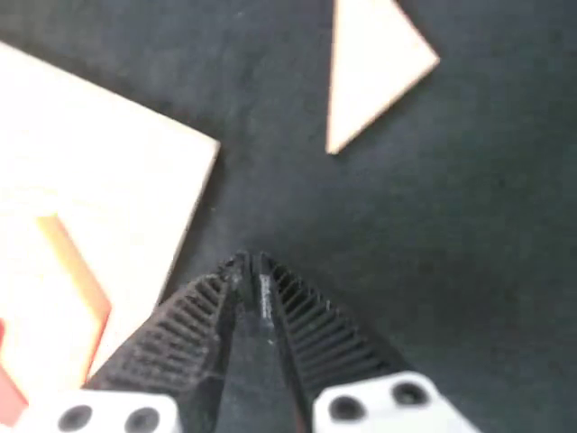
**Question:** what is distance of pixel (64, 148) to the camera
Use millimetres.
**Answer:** 114

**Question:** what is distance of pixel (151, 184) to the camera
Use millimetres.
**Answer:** 116

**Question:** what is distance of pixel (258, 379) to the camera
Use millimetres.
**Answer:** 133

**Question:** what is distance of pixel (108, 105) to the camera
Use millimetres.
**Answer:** 110

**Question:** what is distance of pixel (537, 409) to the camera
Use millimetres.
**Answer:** 136

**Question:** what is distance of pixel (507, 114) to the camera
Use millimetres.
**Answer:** 110

